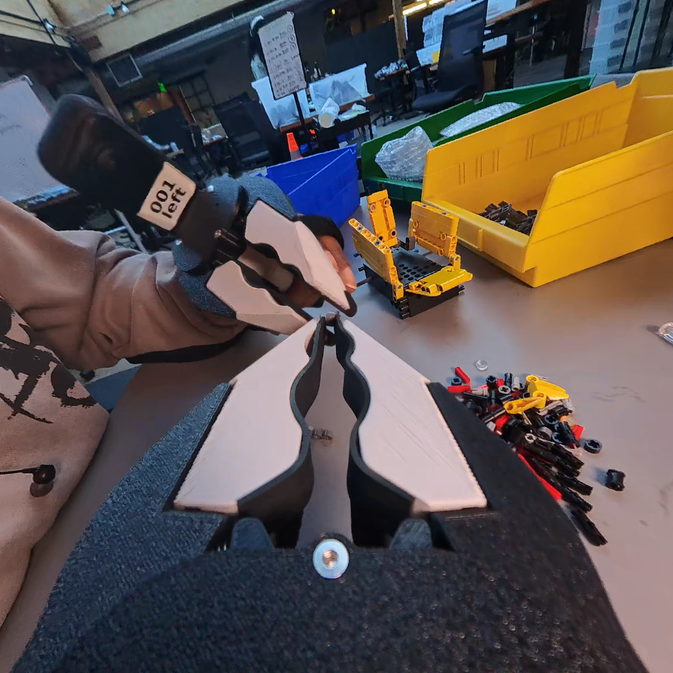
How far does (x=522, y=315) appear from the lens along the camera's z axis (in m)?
0.28

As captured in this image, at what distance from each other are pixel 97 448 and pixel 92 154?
25.3cm

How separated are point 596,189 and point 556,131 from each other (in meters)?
0.24

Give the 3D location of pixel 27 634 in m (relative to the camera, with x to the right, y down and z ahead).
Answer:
(-0.182, 0.176, 0.178)

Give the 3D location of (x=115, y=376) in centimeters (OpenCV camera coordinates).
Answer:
(-28.7, 5.3, 40.9)

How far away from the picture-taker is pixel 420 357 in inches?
10.75

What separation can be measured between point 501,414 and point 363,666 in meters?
0.19

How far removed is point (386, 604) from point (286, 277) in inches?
8.55

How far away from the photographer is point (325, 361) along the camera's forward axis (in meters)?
0.30

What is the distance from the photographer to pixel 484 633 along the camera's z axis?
42mm

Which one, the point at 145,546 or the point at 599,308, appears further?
the point at 599,308

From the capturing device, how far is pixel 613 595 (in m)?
0.13

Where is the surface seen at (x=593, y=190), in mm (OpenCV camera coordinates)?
(194, -109, 249)

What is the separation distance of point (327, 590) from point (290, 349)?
0.239ft

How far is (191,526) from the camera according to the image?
58 mm

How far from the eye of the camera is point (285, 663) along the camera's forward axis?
3.9cm

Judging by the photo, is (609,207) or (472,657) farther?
(609,207)

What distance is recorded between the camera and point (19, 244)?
307 millimetres

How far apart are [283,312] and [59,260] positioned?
1.048 ft

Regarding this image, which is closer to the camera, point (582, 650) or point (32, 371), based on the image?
point (582, 650)

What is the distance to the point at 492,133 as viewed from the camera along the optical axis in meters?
0.41
